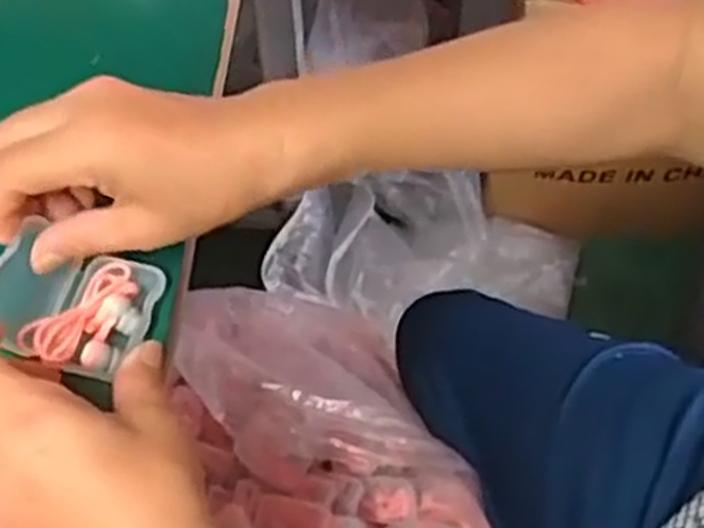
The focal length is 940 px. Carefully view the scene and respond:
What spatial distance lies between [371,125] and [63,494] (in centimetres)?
18.8

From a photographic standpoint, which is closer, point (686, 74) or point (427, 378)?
point (686, 74)

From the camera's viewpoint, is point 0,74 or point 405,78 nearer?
point 405,78

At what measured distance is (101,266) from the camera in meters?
0.416

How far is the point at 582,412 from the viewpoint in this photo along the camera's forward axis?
601 millimetres

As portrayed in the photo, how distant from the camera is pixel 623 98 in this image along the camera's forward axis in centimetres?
38.8

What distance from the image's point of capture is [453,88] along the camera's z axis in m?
0.397

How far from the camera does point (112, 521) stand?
0.314 m

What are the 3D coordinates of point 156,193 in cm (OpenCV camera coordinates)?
(-7.7, -2.8, 36.9)

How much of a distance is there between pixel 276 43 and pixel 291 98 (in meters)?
0.498

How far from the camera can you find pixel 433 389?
68.5 cm

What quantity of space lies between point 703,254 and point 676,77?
753mm

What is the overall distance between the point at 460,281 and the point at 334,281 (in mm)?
153

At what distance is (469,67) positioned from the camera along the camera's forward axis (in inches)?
15.78

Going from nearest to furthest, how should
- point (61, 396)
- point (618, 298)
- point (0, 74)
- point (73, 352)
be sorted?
point (61, 396) < point (73, 352) < point (0, 74) < point (618, 298)

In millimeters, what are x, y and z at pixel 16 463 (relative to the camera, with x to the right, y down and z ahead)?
(-116, 69, 321)

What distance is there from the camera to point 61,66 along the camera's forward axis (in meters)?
0.536

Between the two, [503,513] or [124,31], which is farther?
[503,513]

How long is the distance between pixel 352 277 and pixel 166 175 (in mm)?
699

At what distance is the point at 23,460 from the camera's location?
1.048 ft

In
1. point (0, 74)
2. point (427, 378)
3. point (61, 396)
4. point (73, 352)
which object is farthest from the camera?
point (427, 378)

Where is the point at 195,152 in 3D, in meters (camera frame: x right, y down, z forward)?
(-0.063, -0.045, 0.374)

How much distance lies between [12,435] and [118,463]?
0.126 ft
